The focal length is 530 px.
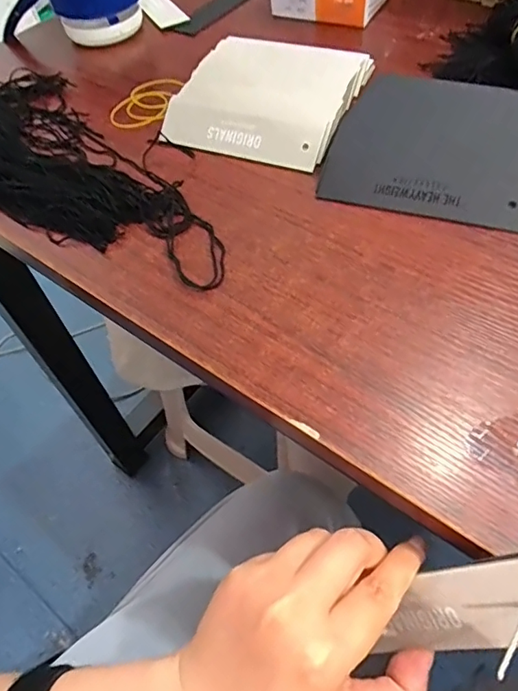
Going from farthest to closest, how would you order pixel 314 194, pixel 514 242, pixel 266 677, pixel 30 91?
pixel 30 91 > pixel 314 194 > pixel 514 242 > pixel 266 677

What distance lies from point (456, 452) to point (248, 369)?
0.104m

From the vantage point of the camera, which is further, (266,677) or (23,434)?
(23,434)

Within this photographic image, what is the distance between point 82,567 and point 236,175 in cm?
80.6

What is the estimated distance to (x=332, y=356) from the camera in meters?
0.274

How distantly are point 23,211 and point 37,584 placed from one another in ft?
2.650

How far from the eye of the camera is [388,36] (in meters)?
0.480

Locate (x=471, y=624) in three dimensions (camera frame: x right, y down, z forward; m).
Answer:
(0.084, 0.110, 0.217)

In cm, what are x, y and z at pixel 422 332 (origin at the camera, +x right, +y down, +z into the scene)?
(8.5, -0.7, 27.8)

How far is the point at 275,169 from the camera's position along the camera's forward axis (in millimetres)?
371

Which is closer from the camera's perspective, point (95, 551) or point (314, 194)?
point (314, 194)

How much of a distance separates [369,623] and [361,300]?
15.8 cm

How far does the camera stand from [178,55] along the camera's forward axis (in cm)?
52.0

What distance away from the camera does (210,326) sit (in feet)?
0.948

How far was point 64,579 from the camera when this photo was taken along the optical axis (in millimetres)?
921

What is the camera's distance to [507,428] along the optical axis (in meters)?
0.243

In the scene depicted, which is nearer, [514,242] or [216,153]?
[514,242]

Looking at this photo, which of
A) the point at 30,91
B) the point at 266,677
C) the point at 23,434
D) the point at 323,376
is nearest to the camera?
the point at 266,677

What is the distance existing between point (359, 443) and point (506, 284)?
129 mm

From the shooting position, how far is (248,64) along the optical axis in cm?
41.9

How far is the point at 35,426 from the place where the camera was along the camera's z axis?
113.3 centimetres

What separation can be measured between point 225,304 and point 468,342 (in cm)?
12.9

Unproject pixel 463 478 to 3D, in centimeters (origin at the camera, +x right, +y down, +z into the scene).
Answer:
(8.7, 5.6, 23.1)
